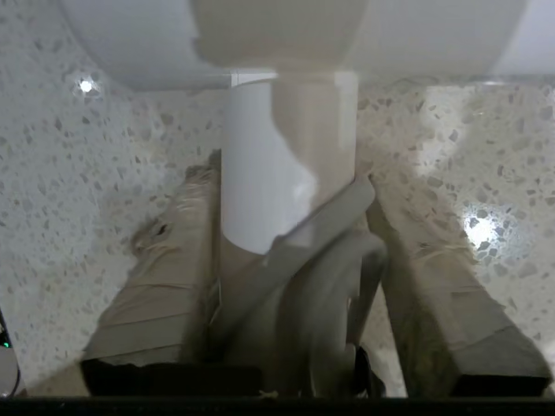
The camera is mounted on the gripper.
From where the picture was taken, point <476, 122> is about 0.124 meters away.
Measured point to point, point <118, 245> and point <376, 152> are 0.106 meters apart.
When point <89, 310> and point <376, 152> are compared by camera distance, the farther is point <89, 310>.
